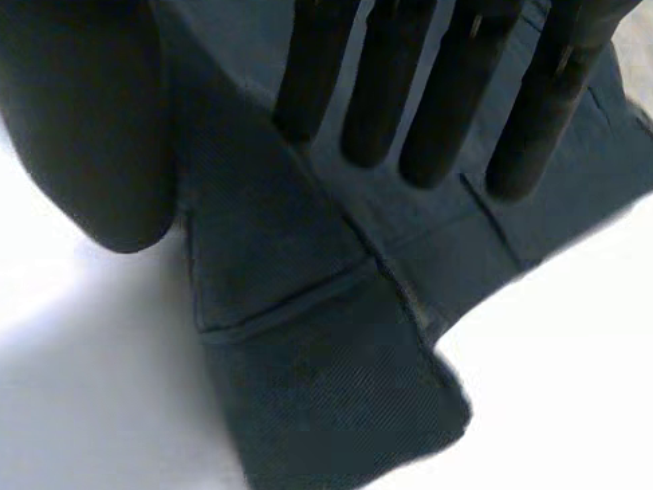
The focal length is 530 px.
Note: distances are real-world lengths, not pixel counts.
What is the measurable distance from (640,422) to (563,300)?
6.2 cm

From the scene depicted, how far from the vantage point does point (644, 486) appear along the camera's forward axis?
0.212 meters

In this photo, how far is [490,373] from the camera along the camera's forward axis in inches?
8.03

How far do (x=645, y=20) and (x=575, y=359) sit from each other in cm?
45.1

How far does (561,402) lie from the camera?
0.216m

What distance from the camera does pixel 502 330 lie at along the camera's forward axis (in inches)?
8.65

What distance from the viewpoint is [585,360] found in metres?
0.241

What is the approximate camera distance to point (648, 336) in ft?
0.927

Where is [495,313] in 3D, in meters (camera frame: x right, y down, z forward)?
(0.070, 0.028, 0.220)

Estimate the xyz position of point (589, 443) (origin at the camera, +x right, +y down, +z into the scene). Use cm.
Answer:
(10.5, 7.9, 21.0)

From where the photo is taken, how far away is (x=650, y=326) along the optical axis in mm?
290

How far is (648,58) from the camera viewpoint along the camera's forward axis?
0.534m

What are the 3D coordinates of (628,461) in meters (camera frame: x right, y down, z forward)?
(0.123, 0.088, 0.215)

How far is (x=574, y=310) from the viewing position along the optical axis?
259 mm
